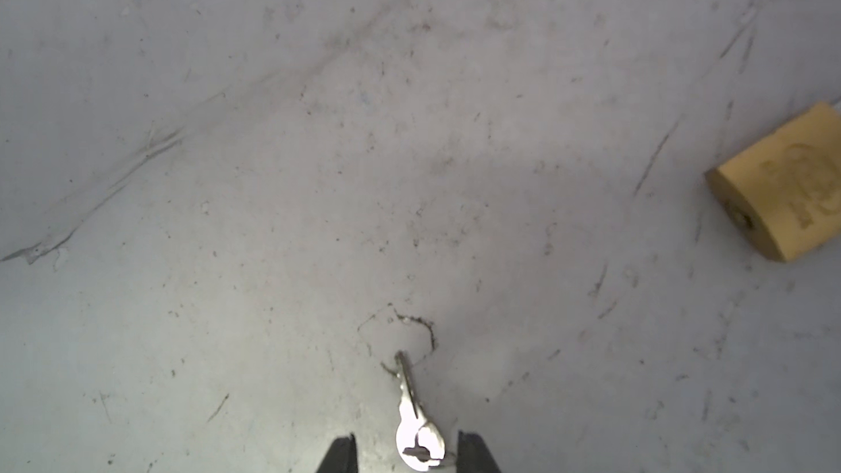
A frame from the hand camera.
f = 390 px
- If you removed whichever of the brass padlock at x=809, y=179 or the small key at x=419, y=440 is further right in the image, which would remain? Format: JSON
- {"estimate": "the small key"}
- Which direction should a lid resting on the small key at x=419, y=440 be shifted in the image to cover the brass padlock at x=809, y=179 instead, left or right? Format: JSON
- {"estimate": "right"}
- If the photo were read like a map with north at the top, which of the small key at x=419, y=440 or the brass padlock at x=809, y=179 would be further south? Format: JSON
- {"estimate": "the small key"}
